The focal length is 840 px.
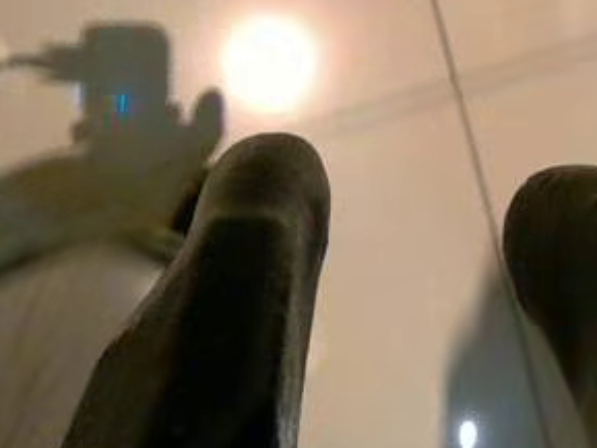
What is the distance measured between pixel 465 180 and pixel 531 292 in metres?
0.54

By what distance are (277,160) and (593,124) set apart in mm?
567

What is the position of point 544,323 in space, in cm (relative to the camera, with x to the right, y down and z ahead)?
(2.8, 1.1, 9.4)

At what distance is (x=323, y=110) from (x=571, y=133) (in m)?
0.19

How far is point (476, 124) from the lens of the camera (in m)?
0.61

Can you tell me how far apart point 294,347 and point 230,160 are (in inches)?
1.33

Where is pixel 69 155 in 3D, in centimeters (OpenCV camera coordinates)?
(-15.9, -4.8, 59.6)

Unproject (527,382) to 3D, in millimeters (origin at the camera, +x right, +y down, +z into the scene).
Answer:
(181, 125, 660)

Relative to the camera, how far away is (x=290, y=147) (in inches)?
4.07

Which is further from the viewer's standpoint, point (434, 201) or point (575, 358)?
point (434, 201)

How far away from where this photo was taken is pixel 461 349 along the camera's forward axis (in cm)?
65.3

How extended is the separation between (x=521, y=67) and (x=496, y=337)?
0.689 feet

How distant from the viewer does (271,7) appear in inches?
23.23

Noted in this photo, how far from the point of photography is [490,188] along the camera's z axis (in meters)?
0.63

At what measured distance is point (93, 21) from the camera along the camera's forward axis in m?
0.58

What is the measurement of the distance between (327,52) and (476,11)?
114mm

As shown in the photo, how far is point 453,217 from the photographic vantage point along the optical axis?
0.63 m

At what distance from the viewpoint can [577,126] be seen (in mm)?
614

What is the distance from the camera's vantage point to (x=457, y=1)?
59.6cm
